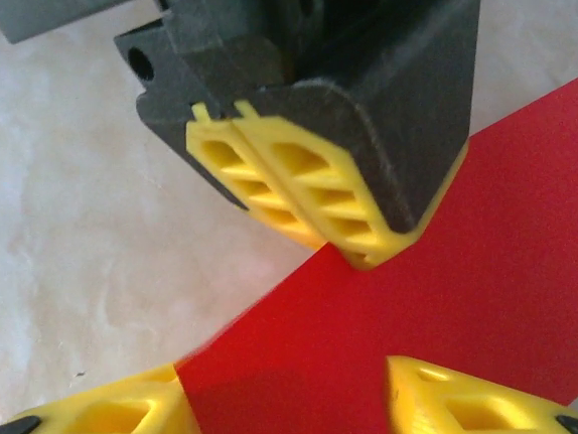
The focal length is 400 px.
**Question:** need distance the surface at (x=485, y=316) to the surface at (x=69, y=265)
[1] 4 inches
[2] 3 inches
[3] 5 inches
**Answer:** [3]

**Question:** Which has the larger depth value, the surface at (x=279, y=395) or the surface at (x=54, y=15)?
[1] the surface at (x=54, y=15)
[2] the surface at (x=279, y=395)
**Answer:** [2]

**Question:** Compute the norm of the vector from the surface at (x=279, y=395) to the surface at (x=138, y=145).
[1] 4 inches
[2] 15 inches
[3] 7 inches
**Answer:** [1]

**Question:** Compute the depth of the surface at (x=253, y=406) in camera coordinates.
[1] 6 inches
[2] 4 inches
**Answer:** [2]

**Question:** In this picture, how far from the camera is the surface at (x=138, y=145)?
[1] 9 inches
[2] 5 inches
[3] 13 inches
[4] 21 inches
**Answer:** [2]

**Question:** Does the surface at (x=69, y=265) fall at a range of less than 2.8 inches from the camera?
[1] Yes
[2] No
**Answer:** [2]

